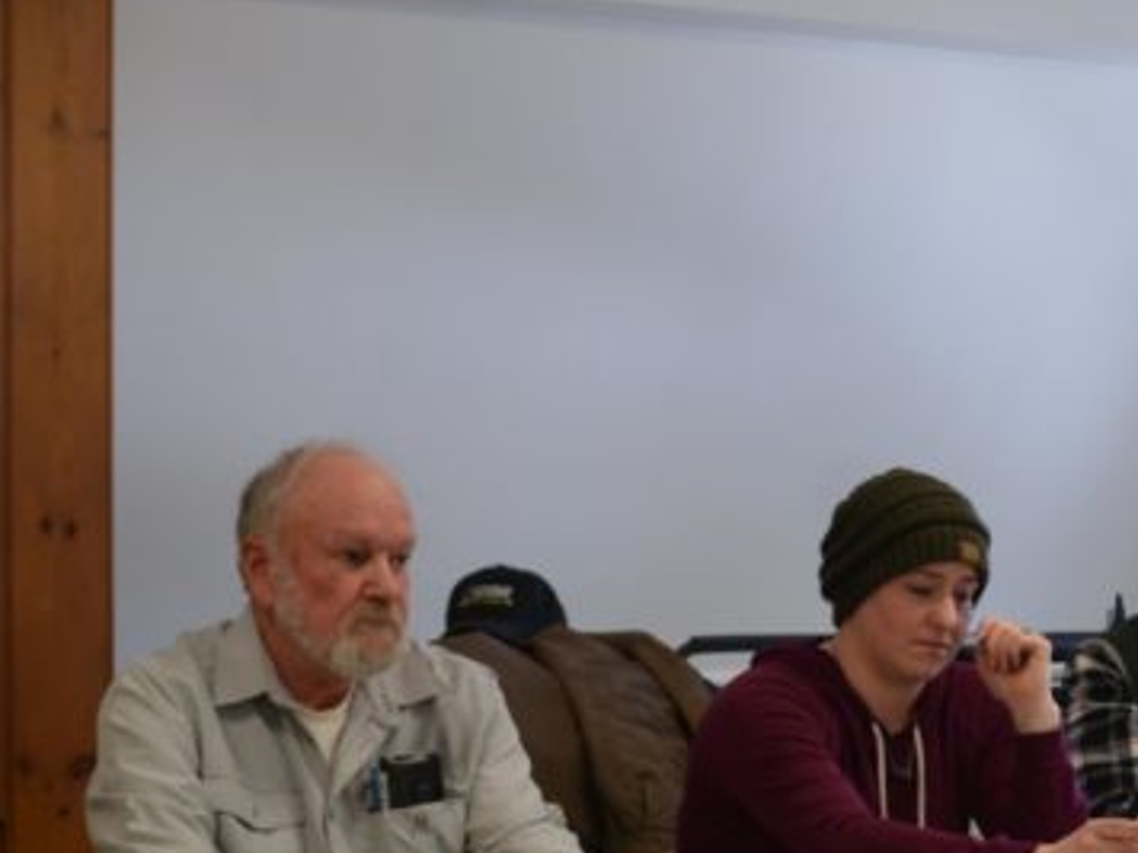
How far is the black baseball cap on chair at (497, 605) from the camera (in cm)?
425.8
